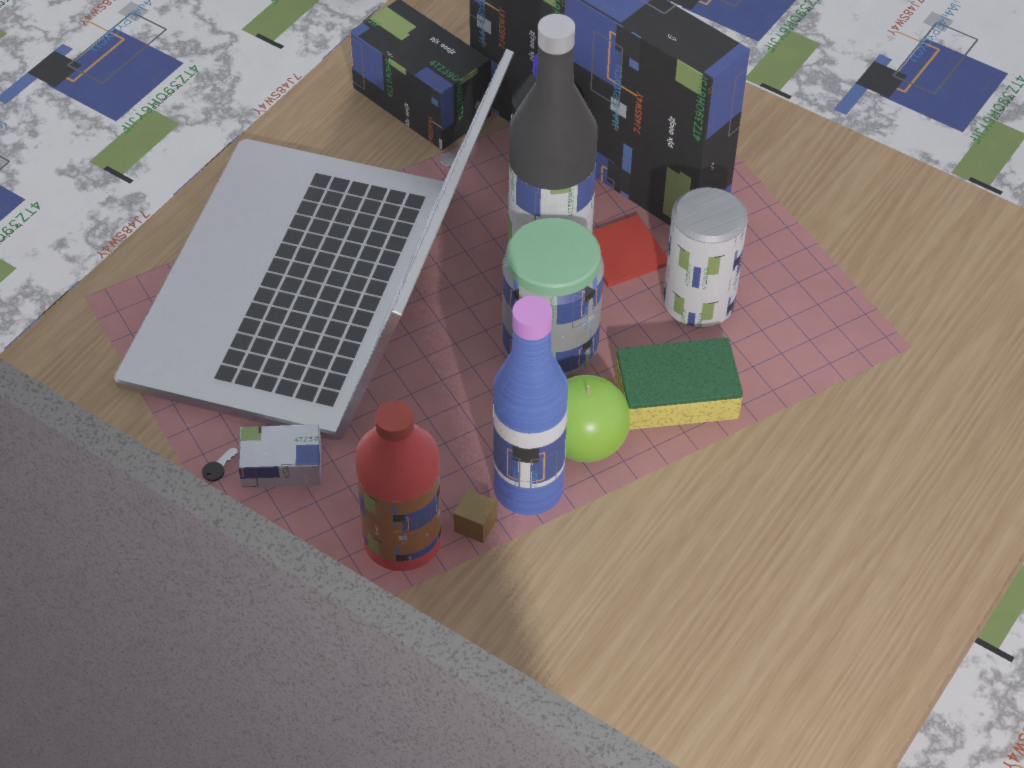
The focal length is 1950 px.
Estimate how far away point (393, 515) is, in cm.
155.0
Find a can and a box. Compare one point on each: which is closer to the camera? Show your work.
Can: pixel (704, 256), depth: about 169.8 cm
Box: pixel (419, 72), depth: about 187.5 cm
Compare the depths: 169.8 < 187.5
Closer to the camera: can
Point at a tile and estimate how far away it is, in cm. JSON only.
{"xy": [628, 251], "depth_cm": 182.7}
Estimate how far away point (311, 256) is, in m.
1.812
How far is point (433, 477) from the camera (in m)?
1.539
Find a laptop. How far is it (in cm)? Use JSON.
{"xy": [292, 284], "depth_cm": 179.0}
